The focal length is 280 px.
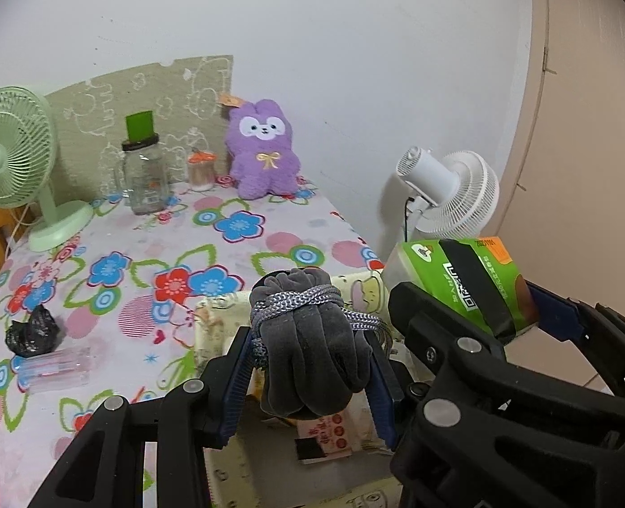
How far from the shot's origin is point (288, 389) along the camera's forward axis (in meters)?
0.084

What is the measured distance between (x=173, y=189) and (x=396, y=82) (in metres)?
0.621

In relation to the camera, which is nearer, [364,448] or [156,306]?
[364,448]

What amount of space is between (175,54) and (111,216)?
1.170 feet

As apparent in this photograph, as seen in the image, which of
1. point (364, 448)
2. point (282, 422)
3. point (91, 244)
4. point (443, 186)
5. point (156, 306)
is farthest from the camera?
point (443, 186)

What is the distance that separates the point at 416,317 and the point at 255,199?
469 millimetres

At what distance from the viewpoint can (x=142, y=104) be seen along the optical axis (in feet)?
1.435

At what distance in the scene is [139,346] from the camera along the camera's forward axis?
23.9 cm

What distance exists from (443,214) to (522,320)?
62.2 cm

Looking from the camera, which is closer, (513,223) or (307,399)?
(307,399)

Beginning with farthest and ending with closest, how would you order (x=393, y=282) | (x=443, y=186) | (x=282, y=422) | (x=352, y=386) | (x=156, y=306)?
(x=443, y=186), (x=156, y=306), (x=282, y=422), (x=393, y=282), (x=352, y=386)

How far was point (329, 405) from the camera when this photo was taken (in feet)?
0.276

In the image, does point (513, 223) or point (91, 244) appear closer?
point (91, 244)

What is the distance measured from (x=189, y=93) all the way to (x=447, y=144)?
30.95 inches

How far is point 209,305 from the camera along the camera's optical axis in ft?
0.567

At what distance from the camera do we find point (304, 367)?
85 millimetres

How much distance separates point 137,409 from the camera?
60mm

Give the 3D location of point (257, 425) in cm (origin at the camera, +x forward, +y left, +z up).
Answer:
(18.6, 4.3, -13.5)

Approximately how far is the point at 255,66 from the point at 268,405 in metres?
0.618

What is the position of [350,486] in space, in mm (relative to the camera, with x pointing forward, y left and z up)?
(152, -30, -174)

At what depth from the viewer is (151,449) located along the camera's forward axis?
139 millimetres

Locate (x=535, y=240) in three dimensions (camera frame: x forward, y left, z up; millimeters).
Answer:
(824, -877, 63)

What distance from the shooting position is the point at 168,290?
308 millimetres
